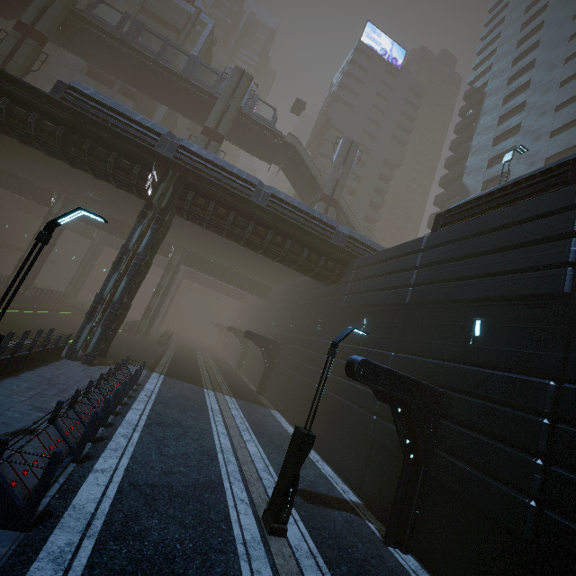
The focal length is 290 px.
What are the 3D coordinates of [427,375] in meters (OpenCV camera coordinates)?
(5.16, 3.23, 10.61)

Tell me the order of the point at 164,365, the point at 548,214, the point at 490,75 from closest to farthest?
the point at 548,214 → the point at 164,365 → the point at 490,75

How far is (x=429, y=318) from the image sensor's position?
1195 centimetres

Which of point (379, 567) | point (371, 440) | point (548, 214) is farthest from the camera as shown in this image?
point (371, 440)

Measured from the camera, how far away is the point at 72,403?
8.04m

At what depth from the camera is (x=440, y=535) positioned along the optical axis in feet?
27.1

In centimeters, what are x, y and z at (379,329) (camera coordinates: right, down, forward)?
(466, 214, 1470)

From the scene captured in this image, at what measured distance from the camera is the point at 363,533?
8875mm

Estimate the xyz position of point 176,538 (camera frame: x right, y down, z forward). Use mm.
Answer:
(-2279, 5140, 5906)

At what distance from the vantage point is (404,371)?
11727 millimetres

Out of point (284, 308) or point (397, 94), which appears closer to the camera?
point (284, 308)

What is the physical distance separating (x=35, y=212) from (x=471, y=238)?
5724 cm

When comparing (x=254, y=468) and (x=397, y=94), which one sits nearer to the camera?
(x=254, y=468)

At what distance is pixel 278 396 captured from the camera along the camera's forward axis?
23.0 m

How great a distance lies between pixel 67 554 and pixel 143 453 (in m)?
4.10

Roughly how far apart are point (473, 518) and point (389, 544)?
8.68 feet

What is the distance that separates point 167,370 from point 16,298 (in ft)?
67.1

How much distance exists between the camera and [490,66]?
3972cm

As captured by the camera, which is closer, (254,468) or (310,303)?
(254,468)

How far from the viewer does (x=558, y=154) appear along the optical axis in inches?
1002

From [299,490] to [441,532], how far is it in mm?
4429

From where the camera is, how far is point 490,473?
7.65 meters

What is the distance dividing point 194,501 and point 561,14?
53.5 metres
